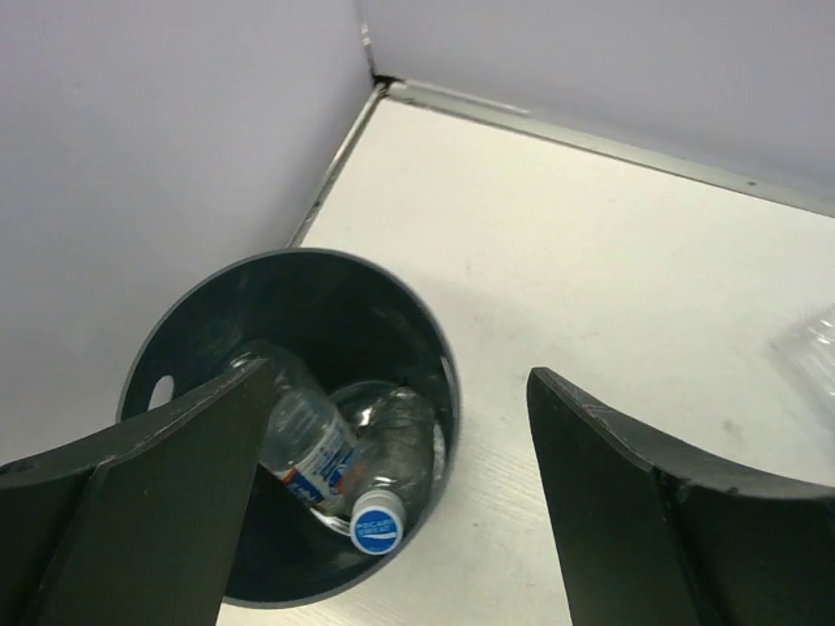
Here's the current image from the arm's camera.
Sideways move to line up with the bin at <313, 300>, please. (in m) Number only. Positive means right.
Answer: -0.067
The gripper tips — how far from the white-and-blue-labelled bottle at <311, 457> in m? Number only.
Answer: 0.200
How far ahead, along the approach direction, is the bin at <313, 300> from the gripper fingers in m? Number only.
Answer: 0.150
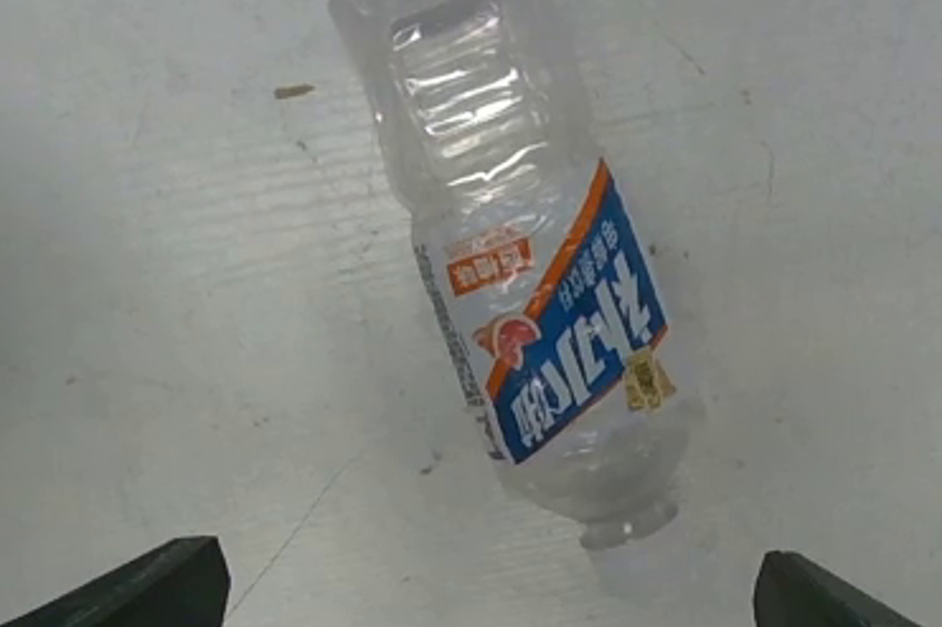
Sideways move to line up with the white-and-blue-labelled bottle at <539, 321>, please. (in m) Number only. Count right as positive.
Answer: 0.008
How far ahead, along the approach direction, is the white-and-blue-labelled bottle at <539, 321> from the gripper fingers in m? Number only.
Answer: 0.121
